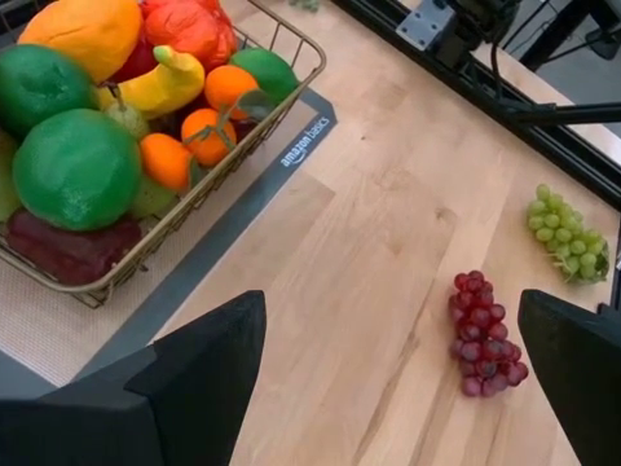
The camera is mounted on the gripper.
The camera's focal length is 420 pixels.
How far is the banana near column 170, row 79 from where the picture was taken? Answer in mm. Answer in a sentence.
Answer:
The banana near column 170, row 79 has a depth from the camera of 331 mm.
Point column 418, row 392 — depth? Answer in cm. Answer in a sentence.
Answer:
In this image, the depth of point column 418, row 392 is roughly 38.3 cm.
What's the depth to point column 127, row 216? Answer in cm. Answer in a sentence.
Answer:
The camera sees point column 127, row 216 at a depth of 32.0 cm.
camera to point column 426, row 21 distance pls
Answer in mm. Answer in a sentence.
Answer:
Looking through the camera, point column 426, row 21 is about 618 mm away.
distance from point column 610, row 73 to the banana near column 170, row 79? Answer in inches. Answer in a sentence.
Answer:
The actual distance between point column 610, row 73 and the banana near column 170, row 79 is close to 128.8 in.
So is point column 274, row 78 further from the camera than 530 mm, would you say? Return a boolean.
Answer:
false
